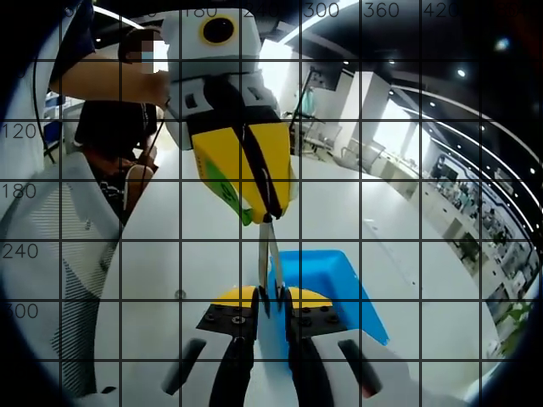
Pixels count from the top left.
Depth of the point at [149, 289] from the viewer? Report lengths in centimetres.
17.5 centimetres.

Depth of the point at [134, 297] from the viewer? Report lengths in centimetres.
15.5 centimetres.

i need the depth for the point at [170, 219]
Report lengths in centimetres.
28.8 centimetres.

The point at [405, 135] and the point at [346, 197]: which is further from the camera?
The point at [405, 135].

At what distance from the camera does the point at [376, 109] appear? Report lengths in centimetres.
317.4 centimetres.

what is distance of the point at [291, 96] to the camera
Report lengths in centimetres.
325.5 centimetres.

